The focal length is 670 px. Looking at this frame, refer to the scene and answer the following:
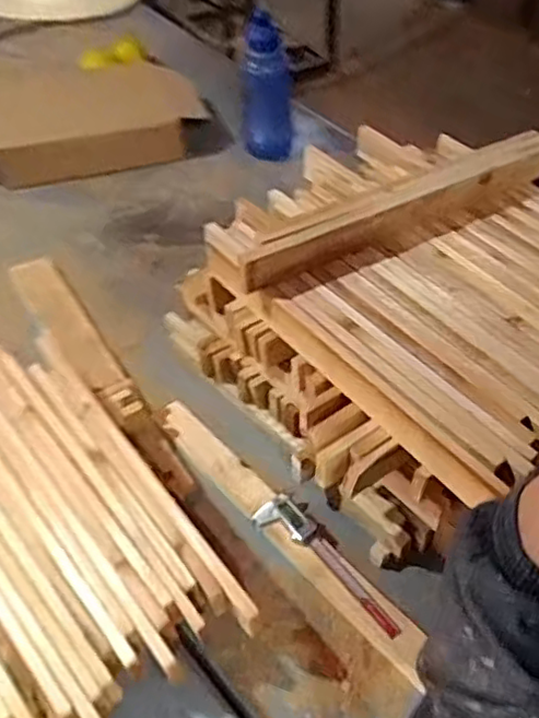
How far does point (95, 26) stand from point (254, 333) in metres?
1.40

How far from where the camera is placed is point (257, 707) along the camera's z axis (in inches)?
26.52

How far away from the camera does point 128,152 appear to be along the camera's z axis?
55.14 inches

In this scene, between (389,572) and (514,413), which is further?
(389,572)

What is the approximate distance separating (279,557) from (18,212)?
85.0 cm

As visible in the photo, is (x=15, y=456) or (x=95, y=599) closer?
(x=95, y=599)

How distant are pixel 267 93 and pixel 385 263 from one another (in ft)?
2.25

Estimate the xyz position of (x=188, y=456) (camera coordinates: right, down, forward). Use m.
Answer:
(-0.107, 0.134, 0.911)

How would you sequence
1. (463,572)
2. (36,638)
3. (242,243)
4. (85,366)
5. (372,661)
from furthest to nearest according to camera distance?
(85,366), (242,243), (372,661), (36,638), (463,572)

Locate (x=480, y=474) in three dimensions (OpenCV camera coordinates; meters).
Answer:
(0.202, 0.111, 0.616)

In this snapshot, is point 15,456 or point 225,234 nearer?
point 15,456

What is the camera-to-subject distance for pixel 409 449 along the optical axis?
2.247 feet

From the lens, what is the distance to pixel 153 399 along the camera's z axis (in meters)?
1.01

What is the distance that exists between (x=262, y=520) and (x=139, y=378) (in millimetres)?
308

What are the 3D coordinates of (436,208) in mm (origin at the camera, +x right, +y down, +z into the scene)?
(220, -193, 888)

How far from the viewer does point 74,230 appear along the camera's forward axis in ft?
4.25

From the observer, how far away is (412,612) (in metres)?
0.78

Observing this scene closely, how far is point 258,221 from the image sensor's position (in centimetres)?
91.6

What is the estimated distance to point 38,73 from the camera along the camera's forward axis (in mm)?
1648

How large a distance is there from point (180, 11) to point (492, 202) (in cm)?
208.3

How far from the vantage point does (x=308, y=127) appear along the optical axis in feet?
4.94

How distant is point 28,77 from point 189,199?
0.56 m

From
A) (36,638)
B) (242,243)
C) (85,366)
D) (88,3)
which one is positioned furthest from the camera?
(88,3)
